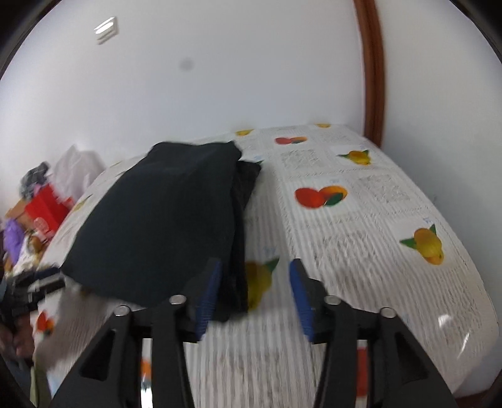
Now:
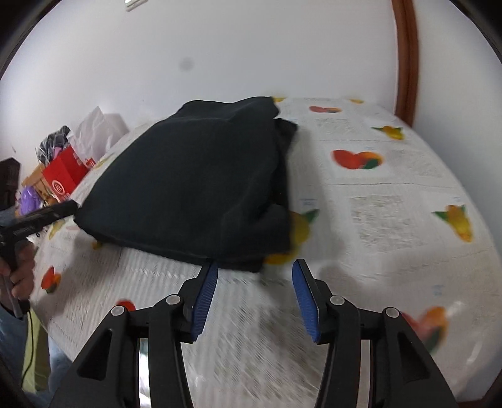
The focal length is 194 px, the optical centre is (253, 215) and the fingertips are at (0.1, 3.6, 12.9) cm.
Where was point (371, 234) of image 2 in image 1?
[334, 276]
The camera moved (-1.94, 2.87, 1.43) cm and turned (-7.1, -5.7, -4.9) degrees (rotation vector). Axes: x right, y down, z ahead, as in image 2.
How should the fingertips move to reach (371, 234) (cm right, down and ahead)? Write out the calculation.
In image 1: (334, 276)
Lens distortion: too large to triangulate
Depth by eye ≈ 15.3 cm
Right of the camera ≈ 10.8 cm
Down from the camera ≈ 1.8 cm
From the fingertips = (right, down, depth) - fingertips = (10.8, 1.8, 15.3) - (0.1, 3.6, 12.9) = (10.7, -1.8, 2.4) cm
Between the fingers? no
